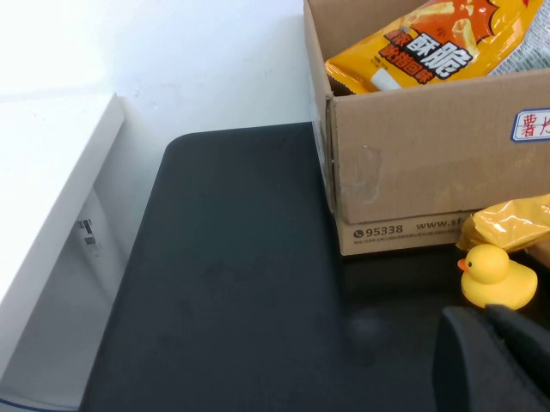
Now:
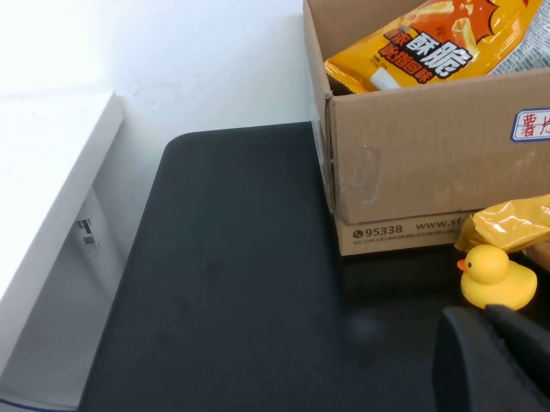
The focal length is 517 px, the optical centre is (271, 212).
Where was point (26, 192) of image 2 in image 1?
[27, 193]
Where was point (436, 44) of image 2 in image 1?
[436, 44]
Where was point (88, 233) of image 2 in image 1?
[89, 234]
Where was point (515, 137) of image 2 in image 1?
[515, 137]
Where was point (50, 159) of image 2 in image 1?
[51, 159]
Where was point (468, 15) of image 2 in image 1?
[469, 15]
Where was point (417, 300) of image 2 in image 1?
[417, 300]
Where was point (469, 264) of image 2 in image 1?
[470, 264]
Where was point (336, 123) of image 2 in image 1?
[337, 123]
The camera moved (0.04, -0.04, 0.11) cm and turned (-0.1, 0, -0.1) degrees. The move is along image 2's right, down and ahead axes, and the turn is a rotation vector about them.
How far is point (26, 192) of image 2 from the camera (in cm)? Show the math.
In image 1: (27, 193)
Lens distortion: small
Without the rotation = (27, 193) rotated by (0.1, 0, 0.1) degrees = (27, 192)
Parallax in x = 27 − 26 = 1 px, too small to triangulate
Depth by eye ≈ 51.4 cm
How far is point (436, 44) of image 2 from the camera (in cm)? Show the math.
In image 1: (436, 44)
Lens distortion: small
Without the rotation = (436, 44) rotated by (0.1, 0, 0.1) degrees = (436, 43)
Parallax in y = 43 − 44 = -1 px, too small to triangulate
Depth by eye ≈ 47.4 cm
